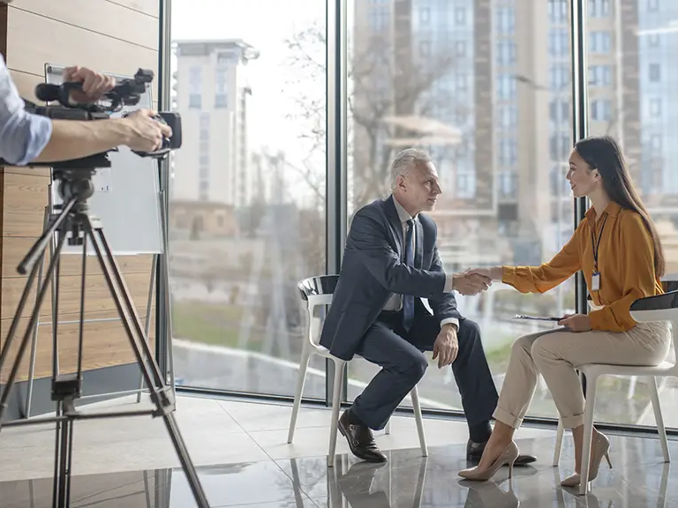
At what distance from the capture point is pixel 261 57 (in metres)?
4.50

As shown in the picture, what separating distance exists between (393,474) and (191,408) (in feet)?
5.67

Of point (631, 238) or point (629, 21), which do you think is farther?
point (629, 21)

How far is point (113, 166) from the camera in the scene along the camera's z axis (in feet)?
13.1

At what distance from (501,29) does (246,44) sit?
5.13 ft

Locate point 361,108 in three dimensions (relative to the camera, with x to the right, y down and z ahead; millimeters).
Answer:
(128, -829, 4233)

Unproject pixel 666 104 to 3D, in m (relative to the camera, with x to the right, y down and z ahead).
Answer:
(1.57, -0.72, 3.53)

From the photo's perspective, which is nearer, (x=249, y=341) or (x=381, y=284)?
(x=381, y=284)

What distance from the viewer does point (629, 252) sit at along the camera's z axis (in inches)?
103

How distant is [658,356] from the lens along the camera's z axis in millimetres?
2612

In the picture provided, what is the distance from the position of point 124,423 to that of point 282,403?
0.90 meters

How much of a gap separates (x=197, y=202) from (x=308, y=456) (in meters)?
2.09

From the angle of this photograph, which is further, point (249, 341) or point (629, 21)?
point (249, 341)

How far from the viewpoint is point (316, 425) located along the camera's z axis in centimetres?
374

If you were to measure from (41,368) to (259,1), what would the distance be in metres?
2.43

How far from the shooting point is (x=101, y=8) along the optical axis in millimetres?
4306

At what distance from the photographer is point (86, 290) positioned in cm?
422

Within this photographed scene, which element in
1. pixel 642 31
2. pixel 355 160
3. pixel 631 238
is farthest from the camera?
pixel 355 160

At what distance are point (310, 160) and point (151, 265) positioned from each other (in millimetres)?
1176

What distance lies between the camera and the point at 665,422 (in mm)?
3529

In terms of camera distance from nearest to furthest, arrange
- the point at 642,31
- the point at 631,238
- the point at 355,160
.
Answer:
the point at 631,238
the point at 642,31
the point at 355,160

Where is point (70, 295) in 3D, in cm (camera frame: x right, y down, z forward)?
(-148, 23, 418)

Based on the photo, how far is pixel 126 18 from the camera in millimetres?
4463
